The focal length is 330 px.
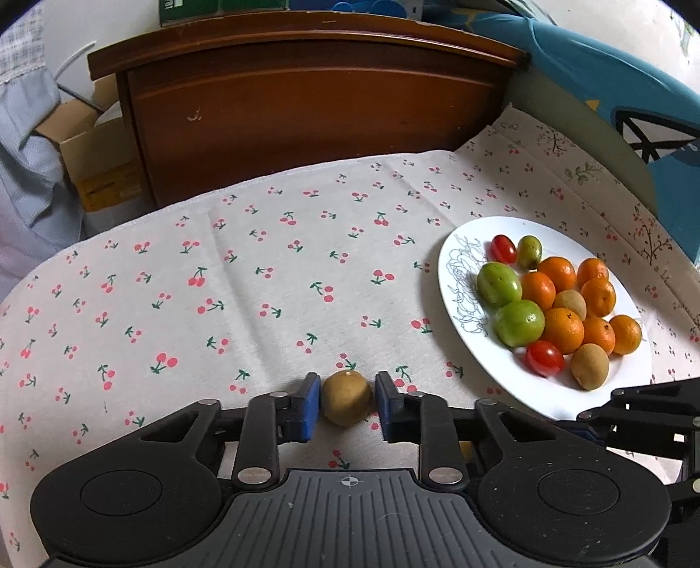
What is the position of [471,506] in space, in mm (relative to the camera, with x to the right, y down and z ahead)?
(23, 39, 51)

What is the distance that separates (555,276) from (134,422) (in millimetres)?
293

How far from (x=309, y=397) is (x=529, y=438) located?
0.079 meters

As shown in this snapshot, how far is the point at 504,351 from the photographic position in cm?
18.4

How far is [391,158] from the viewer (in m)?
0.337

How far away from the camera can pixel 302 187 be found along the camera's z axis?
0.286m

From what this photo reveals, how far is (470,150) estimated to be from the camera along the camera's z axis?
1.195 ft

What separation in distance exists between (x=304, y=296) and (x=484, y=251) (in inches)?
5.82

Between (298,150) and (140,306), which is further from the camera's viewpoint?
(298,150)

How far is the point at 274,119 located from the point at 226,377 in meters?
0.255

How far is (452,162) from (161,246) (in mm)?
323

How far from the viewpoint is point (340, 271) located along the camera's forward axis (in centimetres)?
22.5

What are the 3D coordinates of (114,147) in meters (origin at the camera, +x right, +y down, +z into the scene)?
(-0.320, -0.209, 0.320)

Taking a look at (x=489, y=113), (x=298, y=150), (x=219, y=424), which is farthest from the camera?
(x=489, y=113)

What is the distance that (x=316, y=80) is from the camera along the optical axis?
0.880ft

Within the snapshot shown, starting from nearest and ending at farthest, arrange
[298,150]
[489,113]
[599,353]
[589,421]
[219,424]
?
1. [219,424]
2. [589,421]
3. [599,353]
4. [298,150]
5. [489,113]

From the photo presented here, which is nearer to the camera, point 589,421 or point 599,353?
point 589,421

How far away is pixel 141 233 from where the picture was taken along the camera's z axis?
230mm

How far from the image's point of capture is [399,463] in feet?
0.484

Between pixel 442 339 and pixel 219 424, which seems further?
pixel 442 339

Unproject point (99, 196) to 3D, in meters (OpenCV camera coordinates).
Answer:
(-0.376, -0.158, 0.364)

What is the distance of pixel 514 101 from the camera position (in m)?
0.340

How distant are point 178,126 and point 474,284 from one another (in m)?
0.301
